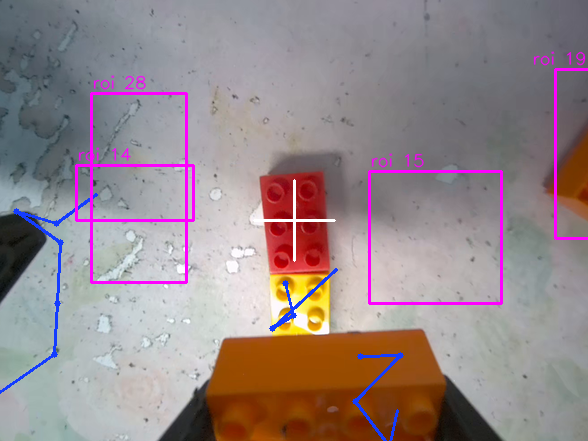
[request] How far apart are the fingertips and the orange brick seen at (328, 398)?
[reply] Around 0.7 inches to the orange brick seen at (328, 398).
